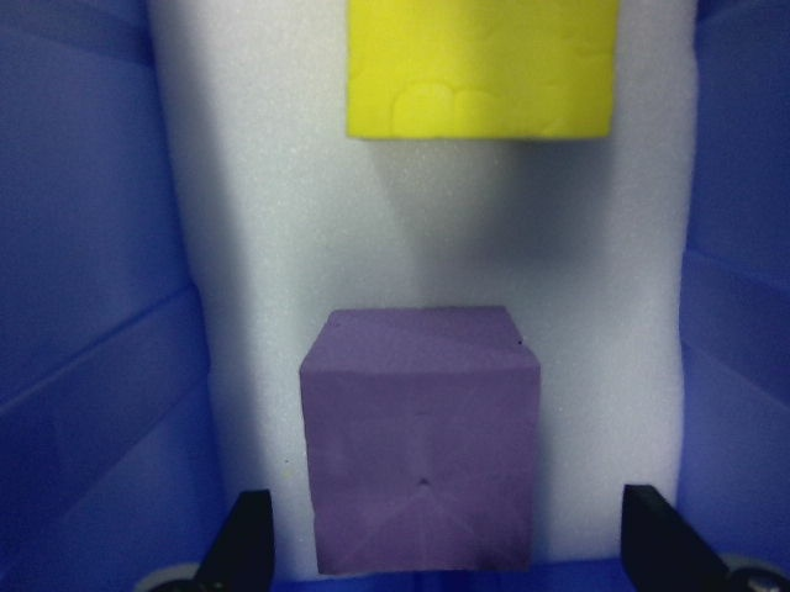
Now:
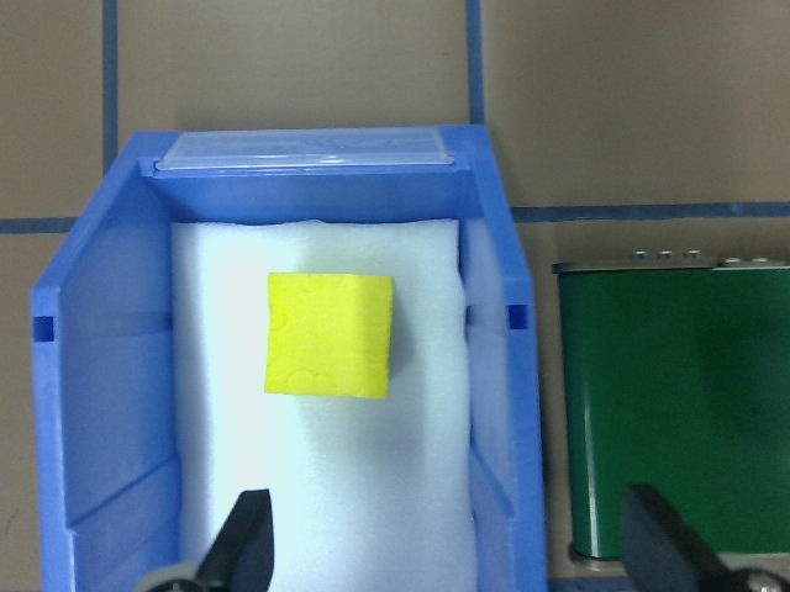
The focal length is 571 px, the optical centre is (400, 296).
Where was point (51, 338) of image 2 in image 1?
out of view
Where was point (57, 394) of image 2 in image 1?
out of view
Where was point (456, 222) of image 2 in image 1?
out of view
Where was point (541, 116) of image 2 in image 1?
out of view
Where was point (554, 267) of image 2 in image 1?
out of view
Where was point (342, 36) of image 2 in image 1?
out of view
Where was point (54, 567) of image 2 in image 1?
out of view
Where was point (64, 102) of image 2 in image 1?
out of view
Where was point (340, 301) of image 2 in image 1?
out of view
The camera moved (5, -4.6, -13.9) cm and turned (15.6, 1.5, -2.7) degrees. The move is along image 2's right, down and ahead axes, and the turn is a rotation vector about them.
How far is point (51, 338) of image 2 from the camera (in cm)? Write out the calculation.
Match in image 1: out of view, so can't triangulate
Depth by eye ≈ 22.8 cm
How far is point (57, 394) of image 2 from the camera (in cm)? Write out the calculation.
Match in image 1: out of view, so can't triangulate
Depth by eye ≈ 22.8 cm
